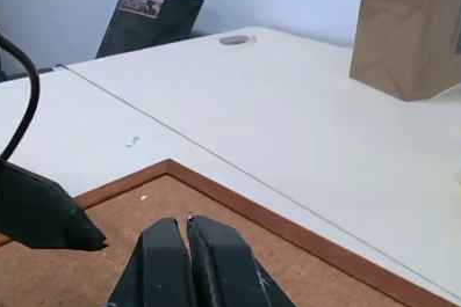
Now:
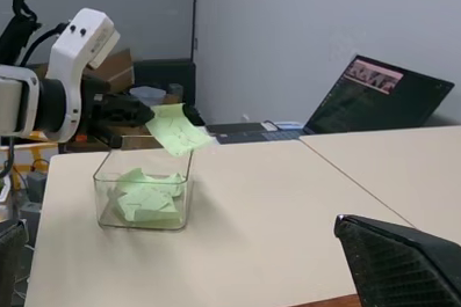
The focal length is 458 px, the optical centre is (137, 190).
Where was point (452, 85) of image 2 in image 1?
[202, 0]
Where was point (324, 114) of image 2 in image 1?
[107, 47]
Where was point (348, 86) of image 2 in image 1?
[123, 17]
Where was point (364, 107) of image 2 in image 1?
[138, 34]
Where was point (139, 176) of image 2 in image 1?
out of view
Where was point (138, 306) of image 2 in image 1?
out of view
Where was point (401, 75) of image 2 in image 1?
out of view
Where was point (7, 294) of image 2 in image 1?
on the gripper
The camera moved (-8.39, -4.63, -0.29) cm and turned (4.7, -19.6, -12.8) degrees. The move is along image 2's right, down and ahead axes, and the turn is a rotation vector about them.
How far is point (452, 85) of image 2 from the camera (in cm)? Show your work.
Match in image 1: (202, 0)
Lens distortion: too large to triangulate
Estimated depth ≈ 87.9 cm
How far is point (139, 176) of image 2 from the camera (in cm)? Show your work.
Match in image 1: out of view, so can't triangulate
Estimated depth ≈ 57.7 cm
